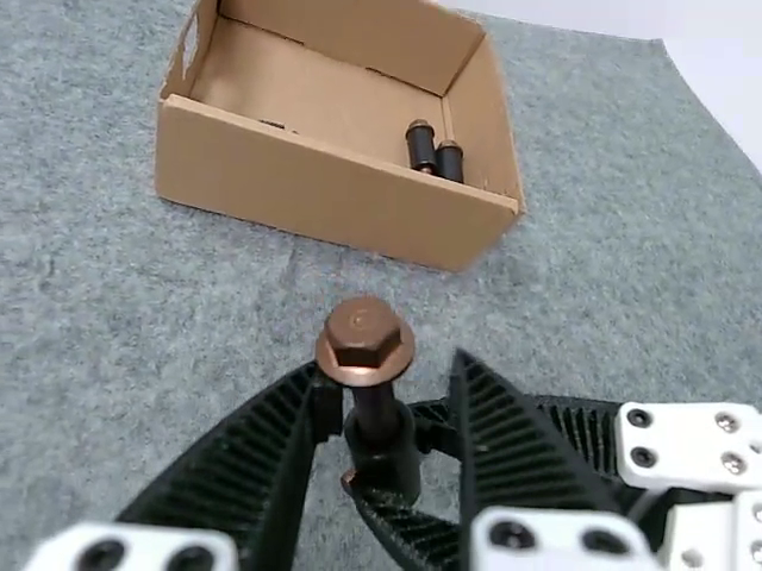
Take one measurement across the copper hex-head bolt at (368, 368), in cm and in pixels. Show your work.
True size ≈ 1.8 cm
Edges: (343, 385), (413, 340)
Apparent size = sqrt((413 - 343)^2 + (385 - 340)^2) = 83 px
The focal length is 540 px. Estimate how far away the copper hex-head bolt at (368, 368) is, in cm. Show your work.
Distance = focal length * true size / apparent size = 540 * 1.8 / 83 = 11.7 cm
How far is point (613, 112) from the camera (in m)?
0.532
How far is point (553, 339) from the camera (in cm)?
33.2
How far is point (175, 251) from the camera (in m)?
0.277
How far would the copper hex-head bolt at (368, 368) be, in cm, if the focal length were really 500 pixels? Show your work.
Distance = focal length * true size / apparent size = 500 * 1.8 / 83 = 10.8 cm
